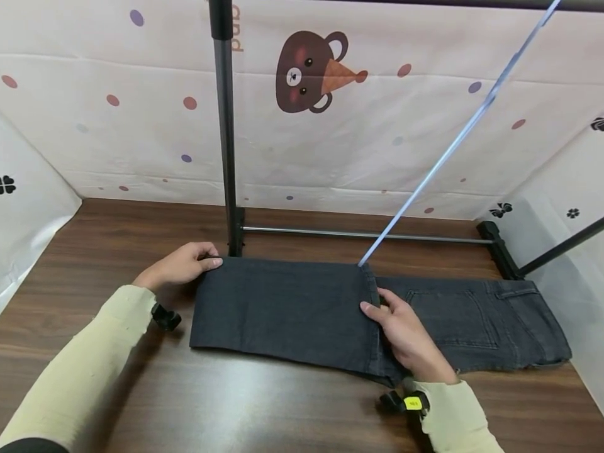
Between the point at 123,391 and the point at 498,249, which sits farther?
the point at 498,249

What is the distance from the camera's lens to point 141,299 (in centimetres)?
38.8

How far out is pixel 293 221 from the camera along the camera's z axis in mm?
679

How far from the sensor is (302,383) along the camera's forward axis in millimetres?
464

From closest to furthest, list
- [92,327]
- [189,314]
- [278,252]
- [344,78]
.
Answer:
[92,327]
[344,78]
[189,314]
[278,252]

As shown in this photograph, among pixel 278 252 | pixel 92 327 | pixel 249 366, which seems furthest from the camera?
pixel 278 252

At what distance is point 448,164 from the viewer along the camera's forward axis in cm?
59.9

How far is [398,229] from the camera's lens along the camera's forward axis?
30.87 inches

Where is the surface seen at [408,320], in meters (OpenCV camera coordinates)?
(0.154, 0.155, 0.456)

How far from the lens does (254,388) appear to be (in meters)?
0.45

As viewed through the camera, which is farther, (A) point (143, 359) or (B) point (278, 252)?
(B) point (278, 252)

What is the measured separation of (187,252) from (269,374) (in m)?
0.25

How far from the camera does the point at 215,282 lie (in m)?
0.50

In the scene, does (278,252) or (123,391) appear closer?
(123,391)

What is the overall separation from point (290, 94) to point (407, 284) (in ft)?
1.44

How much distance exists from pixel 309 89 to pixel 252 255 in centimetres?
35.4

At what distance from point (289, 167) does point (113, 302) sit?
39.2 cm

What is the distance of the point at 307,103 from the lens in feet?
1.44

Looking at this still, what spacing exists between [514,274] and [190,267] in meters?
0.63

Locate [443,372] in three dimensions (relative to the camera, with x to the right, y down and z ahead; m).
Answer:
(0.179, 0.210, 0.405)

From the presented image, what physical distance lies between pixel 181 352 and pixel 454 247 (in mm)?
617

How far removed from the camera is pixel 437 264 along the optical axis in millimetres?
667

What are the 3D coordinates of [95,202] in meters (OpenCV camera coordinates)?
(-0.499, -0.063, 0.645)
